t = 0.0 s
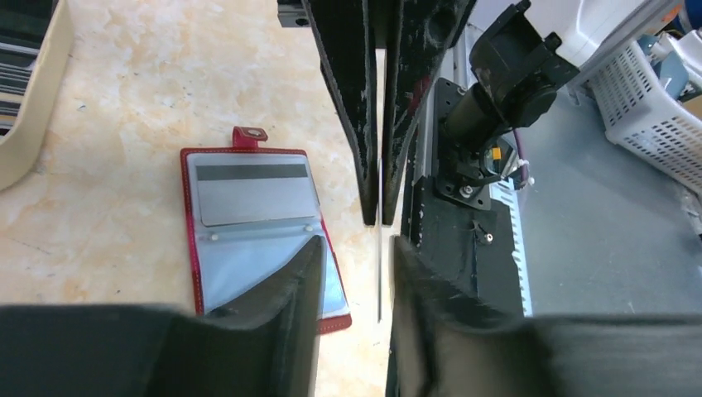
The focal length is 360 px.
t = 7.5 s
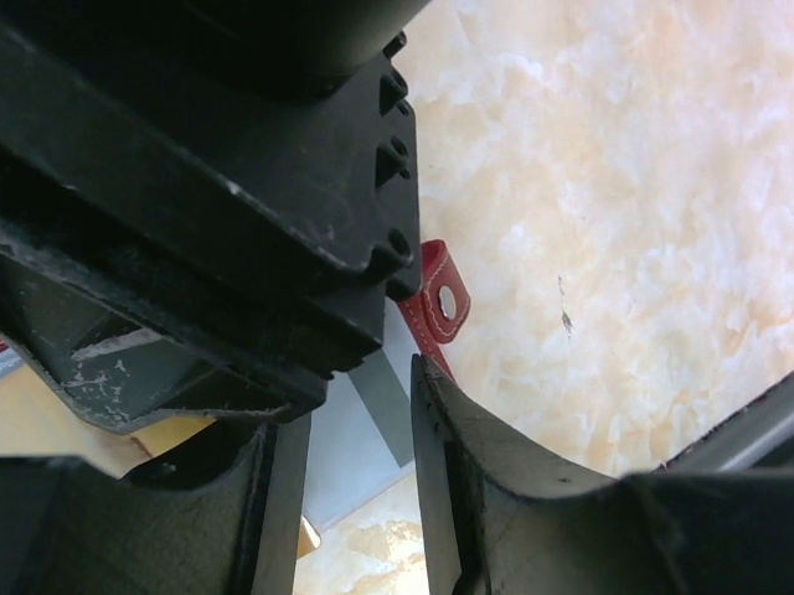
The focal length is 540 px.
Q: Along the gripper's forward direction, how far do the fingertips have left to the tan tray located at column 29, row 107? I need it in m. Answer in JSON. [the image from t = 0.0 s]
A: {"answer_m": 0.092}
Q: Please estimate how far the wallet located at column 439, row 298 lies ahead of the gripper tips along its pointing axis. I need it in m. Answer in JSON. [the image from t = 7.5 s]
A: {"answer_m": 0.018}
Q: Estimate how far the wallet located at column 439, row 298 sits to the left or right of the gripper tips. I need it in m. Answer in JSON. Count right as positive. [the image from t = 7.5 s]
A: {"right_m": 0.023}
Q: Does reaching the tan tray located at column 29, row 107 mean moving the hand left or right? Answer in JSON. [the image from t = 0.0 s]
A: {"answer": "left"}
